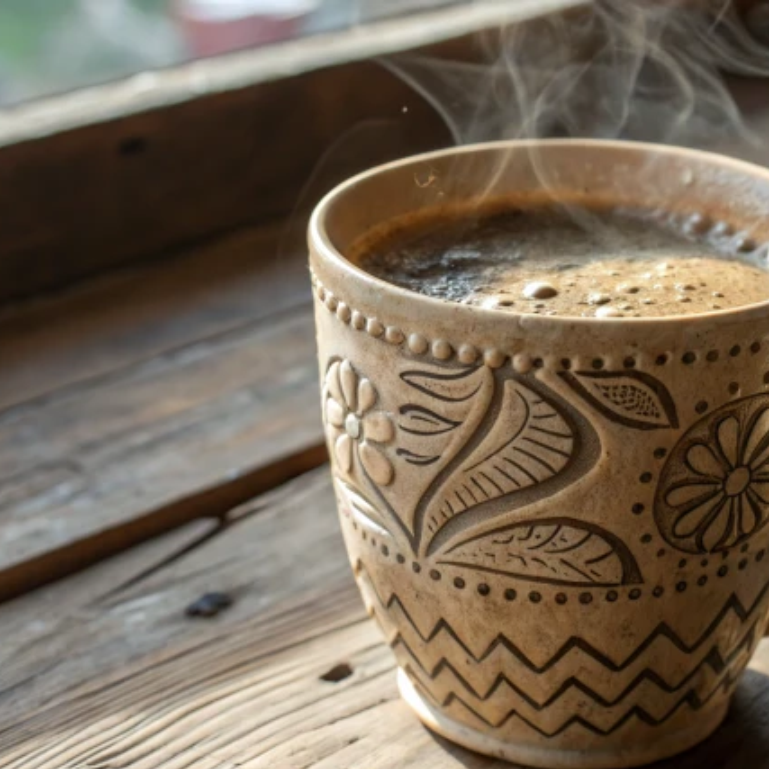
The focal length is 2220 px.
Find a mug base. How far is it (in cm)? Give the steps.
Location: (557, 751)
Opposite edges: (420, 719), (701, 741)
Apparent size = √((701 − 420)² + (741 − 719)²) = 282 px
Physical size ≈ 4.9 cm
Distance from the camera = focal length × physical size / apparent size = 2220 × 4.9 / 282 = 38.6 cm
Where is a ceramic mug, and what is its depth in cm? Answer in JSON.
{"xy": [624, 454], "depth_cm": 34.9}
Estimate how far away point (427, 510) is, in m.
0.361
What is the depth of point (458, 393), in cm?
34.9
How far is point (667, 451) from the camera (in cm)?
34.9
